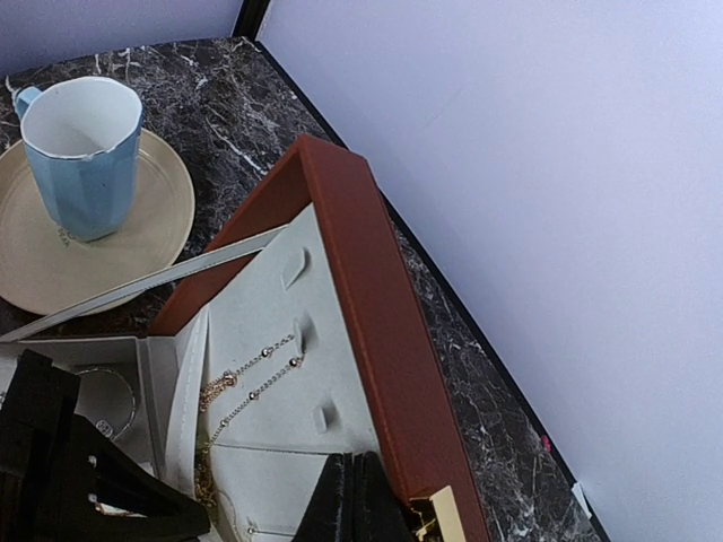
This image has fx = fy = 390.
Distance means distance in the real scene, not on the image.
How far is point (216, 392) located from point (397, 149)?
352 mm
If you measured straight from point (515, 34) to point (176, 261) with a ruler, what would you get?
362 mm
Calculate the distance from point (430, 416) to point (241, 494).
120 mm
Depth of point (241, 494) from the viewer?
153 mm
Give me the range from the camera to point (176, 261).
299 mm
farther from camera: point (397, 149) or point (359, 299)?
point (397, 149)
